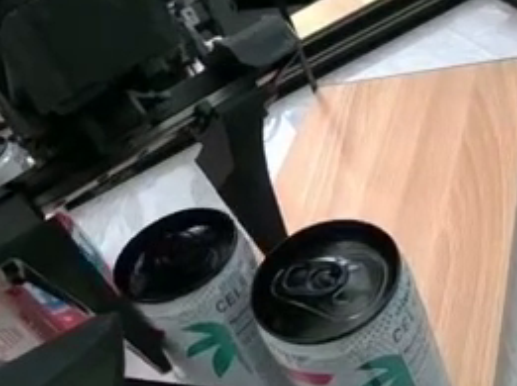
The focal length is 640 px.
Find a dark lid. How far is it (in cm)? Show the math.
Location: (323, 284)
Endpoints: (257, 316), (395, 247)
Apparent size = √((395 − 257)² + (316 − 247)²) = 154 px
Actual size ≈ 5.3 cm
Distance = focal length × actual size ÷ apparent size = 640 × 5.3 ÷ 154 = 22.0 cm
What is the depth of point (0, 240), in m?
0.220
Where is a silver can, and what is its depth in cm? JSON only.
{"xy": [183, 264], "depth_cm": 25.0}
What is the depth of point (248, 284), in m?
0.245
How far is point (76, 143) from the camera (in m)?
0.245
